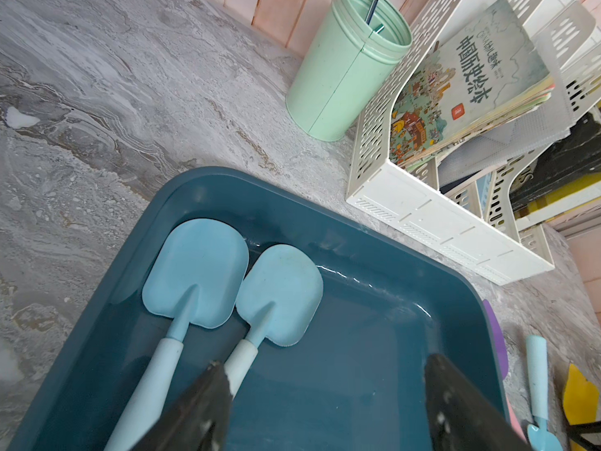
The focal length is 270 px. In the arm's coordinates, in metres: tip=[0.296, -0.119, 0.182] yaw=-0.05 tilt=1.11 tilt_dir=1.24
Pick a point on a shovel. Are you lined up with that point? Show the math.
Shovel: pixel (281, 293)
Spot straight below the gripper: (223, 385)
Error right in the picture ≈ 0.037 m
Error up in the picture ≈ 0.071 m
Picture right, in the arm's axes = (cos(yaw), sin(yaw)) = (cos(-0.05), sin(-0.05)) = (0.999, -0.050)
Picture up, in the arm's axes = (-sin(yaw), cos(yaw)) = (0.050, 0.999)
Move = error right × picture right + error up × picture up = 0.037 × (0.999, -0.050) + 0.071 × (0.050, 0.999) = (0.041, 0.069) m
Target = tip + move = (0.296, -0.119) + (0.041, 0.069) = (0.337, -0.050) m
Distance to move = √(0.041² + 0.069²) = 0.080 m
Lined up (within 0.02 m)? 0.080 ≥ 0.02, so no
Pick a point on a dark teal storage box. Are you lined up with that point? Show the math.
Dark teal storage box: pixel (333, 392)
Spot straight below the gripper: (223, 385)
Error right in the picture ≈ 0.099 m
Error up in the picture ≈ -0.003 m
Picture right, in the arm's axes = (cos(yaw), sin(yaw)) = (cos(-0.05), sin(-0.05)) = (0.999, -0.050)
Picture up, in the arm's axes = (-sin(yaw), cos(yaw)) = (0.050, 0.999)
Move = error right × picture right + error up × picture up = 0.099 × (0.999, -0.050) + (-0.003) × (0.050, 0.999) = (0.099, -0.008) m
Target = tip + move = (0.296, -0.119) + (0.099, -0.008) = (0.395, -0.127) m
Distance to move = √(0.099² + (-0.008)²) = 0.099 m
Lined up (within 0.02 m)? 0.099 ≥ 0.02, so no
